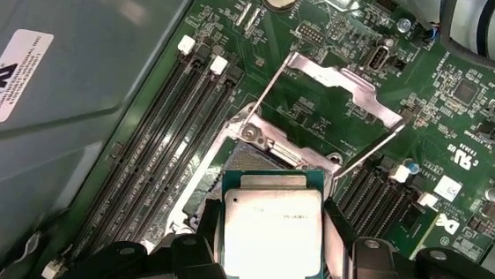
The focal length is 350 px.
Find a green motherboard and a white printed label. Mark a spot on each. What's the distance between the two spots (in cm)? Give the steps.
Green motherboard: at (468, 133), depth: about 20.6 cm
White printed label: at (448, 187), depth: about 20.7 cm
Offset in the image plane: about 3.4 cm
Depth offset = 20.7 - 20.6 = 0.1 cm
Total distance = sqrt(offset in the image plane^2 + depth offset^2) = sqrt(3.4^2 + 0.1^2) = 3.4 cm
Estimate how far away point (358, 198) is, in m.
0.207
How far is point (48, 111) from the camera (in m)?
0.126
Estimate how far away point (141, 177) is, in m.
0.208
